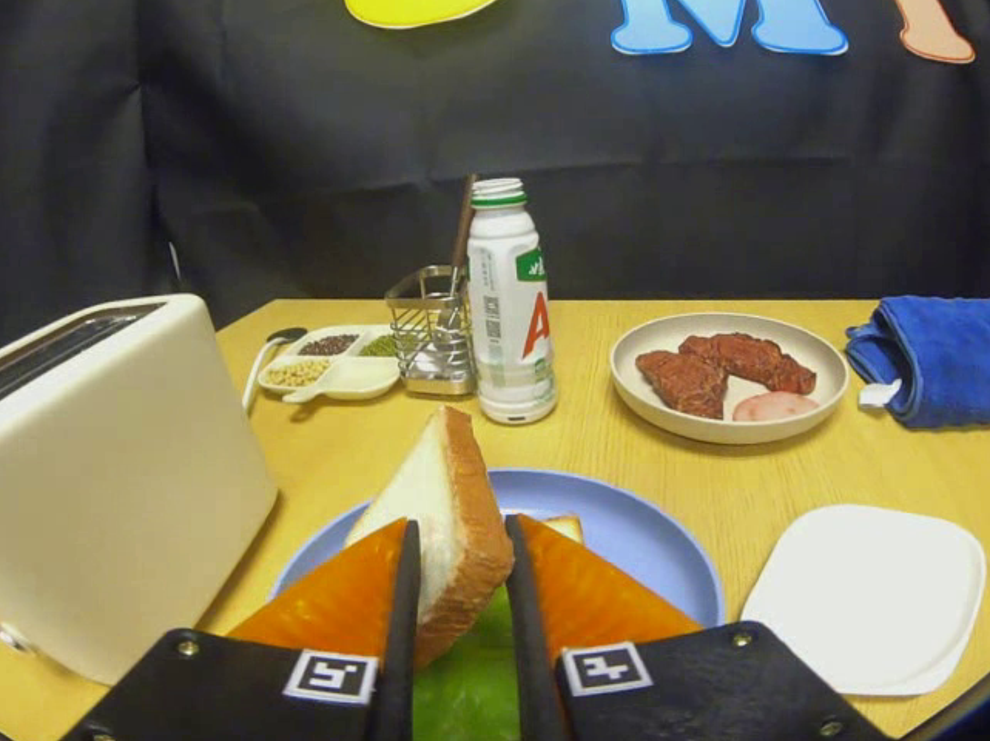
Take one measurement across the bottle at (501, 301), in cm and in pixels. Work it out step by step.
True span: about 5.6 cm
Endpoints: (470, 305), (546, 297)
Span in the image = sqrt((546 - 470)^2 + (305 - 297)^2) = 76 px
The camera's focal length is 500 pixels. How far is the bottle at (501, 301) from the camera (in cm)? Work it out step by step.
Distance = focal length * true span / span in the image = 500 * 5.6 / 76 = 36.8 cm
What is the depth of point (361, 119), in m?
0.686
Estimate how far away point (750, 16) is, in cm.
46.2
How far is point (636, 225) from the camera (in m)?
0.629
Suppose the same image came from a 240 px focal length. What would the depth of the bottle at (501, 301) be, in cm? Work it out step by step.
Distance = focal length * true span / span in the image = 240 * 5.6 / 76 = 17.7 cm
